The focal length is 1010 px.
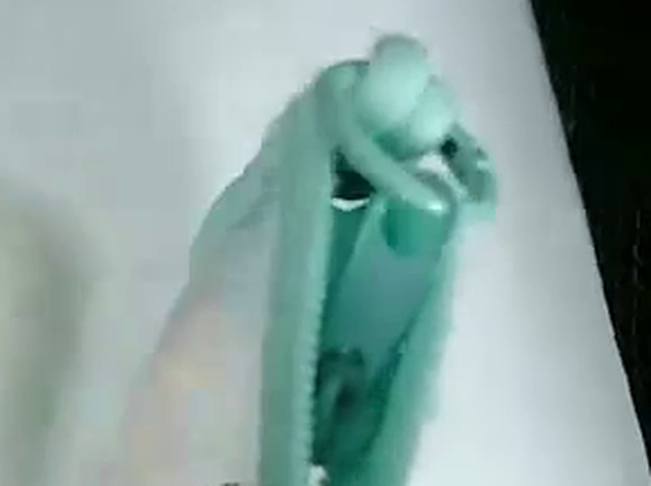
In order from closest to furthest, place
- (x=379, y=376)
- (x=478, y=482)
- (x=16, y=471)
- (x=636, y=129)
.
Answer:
(x=379, y=376) < (x=16, y=471) < (x=478, y=482) < (x=636, y=129)

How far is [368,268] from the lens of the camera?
12.0cm

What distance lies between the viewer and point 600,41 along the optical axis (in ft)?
2.05

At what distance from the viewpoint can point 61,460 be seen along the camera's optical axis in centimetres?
32.4

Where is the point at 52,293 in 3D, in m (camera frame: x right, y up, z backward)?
(-0.089, -0.017, -0.331)

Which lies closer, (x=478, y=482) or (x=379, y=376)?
(x=379, y=376)

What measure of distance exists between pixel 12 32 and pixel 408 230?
252 millimetres

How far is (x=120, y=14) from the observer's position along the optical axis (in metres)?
0.36

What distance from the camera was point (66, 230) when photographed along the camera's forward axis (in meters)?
0.34

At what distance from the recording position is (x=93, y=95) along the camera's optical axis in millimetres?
348

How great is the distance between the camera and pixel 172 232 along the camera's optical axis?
14.04 inches

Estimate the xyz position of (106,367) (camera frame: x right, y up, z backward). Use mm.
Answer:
(-73, -42, -337)

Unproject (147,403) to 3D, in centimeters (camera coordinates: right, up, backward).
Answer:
(-6.0, -5.4, -33.7)

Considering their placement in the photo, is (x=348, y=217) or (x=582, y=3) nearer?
(x=348, y=217)

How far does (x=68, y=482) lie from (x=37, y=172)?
0.10m

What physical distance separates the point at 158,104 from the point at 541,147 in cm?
18.0

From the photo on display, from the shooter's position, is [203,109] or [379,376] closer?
[379,376]

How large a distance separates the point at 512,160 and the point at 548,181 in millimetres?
22

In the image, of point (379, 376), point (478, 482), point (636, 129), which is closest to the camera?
point (379, 376)

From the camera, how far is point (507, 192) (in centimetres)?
44.1

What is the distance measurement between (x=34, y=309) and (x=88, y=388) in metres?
0.03

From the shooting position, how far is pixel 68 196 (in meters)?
0.34

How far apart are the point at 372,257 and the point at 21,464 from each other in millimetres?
233
